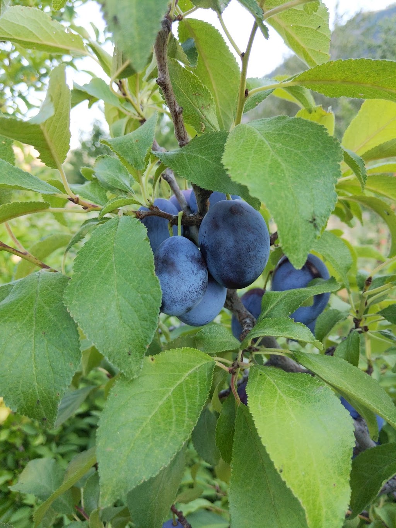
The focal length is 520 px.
width (the green leaf at [120, 291]) (inches): 1.6
the green leaf at [120, 291] tip-to-tip length (inches): 2.6
gripper opening for the dark blue plum at [234, 243] (inches): 1.3
the leaf stem at [228, 34] maximum length (inches): 0.9
the cluster of plum at [209, 261] width (real) (inches): 2.6
